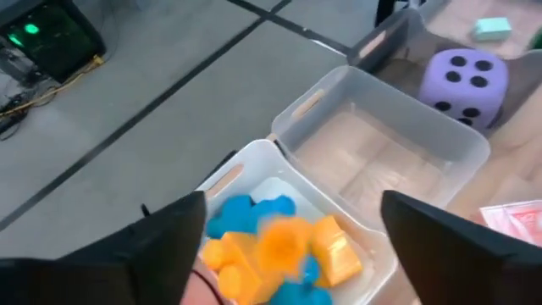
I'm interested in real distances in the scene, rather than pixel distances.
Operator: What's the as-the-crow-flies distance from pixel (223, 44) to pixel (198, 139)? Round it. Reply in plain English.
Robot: From pixel (223, 44) to pixel (198, 139) it is 0.8 m.
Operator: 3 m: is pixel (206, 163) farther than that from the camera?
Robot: no
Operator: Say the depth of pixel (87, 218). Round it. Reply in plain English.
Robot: From the viewpoint of this photo, pixel (87, 218) is 1.5 m away.
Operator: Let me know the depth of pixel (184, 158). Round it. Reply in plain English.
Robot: Pixel (184, 158) appears at a camera distance of 1.5 m.
